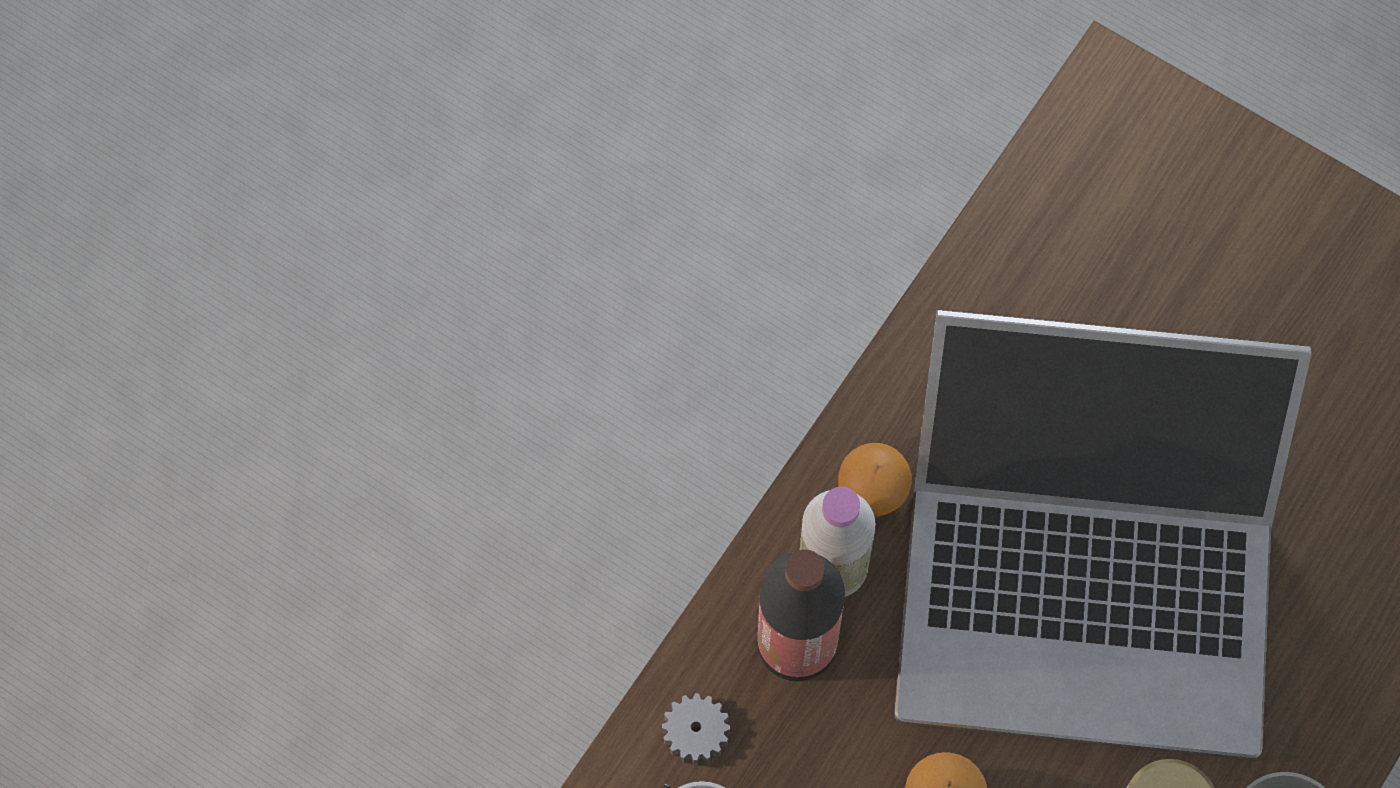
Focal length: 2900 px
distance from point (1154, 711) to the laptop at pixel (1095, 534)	0.5 feet
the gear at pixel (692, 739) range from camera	7.9 feet
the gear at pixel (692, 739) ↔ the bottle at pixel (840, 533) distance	0.7 feet
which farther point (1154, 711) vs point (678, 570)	point (678, 570)
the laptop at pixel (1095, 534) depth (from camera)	8.1 feet
